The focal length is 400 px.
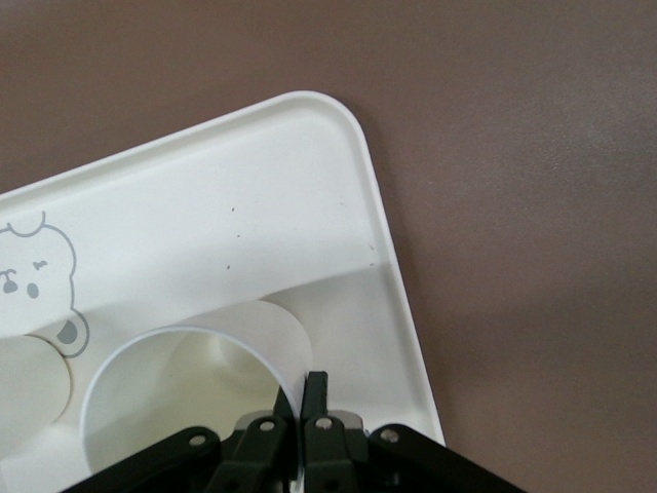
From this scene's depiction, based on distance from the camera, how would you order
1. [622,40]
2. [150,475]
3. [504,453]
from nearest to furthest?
1. [150,475]
2. [622,40]
3. [504,453]

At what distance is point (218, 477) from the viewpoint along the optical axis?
8.8cm

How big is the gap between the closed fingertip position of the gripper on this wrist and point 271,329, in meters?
0.030

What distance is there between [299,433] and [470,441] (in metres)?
0.119

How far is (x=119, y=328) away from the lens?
0.778ft

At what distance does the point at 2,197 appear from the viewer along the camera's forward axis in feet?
0.775

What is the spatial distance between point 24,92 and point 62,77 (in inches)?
1.12

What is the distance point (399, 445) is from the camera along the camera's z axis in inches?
4.11

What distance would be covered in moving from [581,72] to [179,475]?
0.225 meters

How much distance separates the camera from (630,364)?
0.617 ft

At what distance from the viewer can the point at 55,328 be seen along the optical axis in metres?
0.246

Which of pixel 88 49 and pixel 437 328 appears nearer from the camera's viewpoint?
pixel 437 328

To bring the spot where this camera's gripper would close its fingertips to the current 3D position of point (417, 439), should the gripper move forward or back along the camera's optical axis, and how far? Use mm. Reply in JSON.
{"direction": "back", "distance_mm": 56}

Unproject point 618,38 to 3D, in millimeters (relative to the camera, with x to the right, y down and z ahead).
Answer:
(131, -96, 180)

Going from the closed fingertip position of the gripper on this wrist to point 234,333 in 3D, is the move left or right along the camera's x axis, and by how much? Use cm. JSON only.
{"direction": "left", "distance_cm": 2.2}

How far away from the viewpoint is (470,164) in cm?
19.6

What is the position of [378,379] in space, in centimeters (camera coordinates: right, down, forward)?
(2.5, 6.9, 20.9)

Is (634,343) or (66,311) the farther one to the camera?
(66,311)

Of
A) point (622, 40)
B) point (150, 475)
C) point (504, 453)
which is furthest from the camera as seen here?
point (504, 453)

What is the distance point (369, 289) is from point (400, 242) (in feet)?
0.095

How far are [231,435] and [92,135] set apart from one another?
0.202 m

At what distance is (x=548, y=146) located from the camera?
0.188 meters

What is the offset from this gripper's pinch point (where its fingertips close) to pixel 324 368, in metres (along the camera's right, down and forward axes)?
(0.008, 0.005, 0.050)

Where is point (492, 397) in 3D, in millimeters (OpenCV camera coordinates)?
(82, 76, 201)

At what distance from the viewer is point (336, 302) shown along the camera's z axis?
0.691 feet

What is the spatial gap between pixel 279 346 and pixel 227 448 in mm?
44

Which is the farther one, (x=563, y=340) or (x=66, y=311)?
(x=66, y=311)
